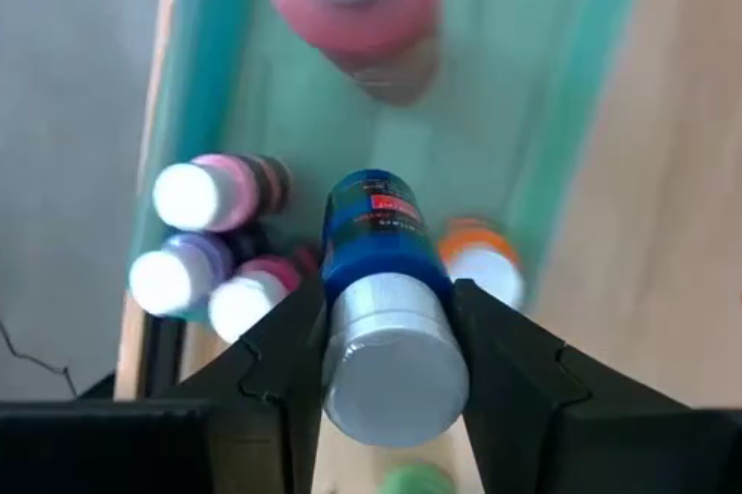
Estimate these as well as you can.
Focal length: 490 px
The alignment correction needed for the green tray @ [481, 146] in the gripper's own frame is 6 centimetres to the right and 1 centimetre up.
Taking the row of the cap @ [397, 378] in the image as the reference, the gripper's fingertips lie above it.
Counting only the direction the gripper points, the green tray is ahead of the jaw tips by 16 centimetres.
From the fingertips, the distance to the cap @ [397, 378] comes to 3 centimetres.
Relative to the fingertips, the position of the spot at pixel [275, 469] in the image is lower.
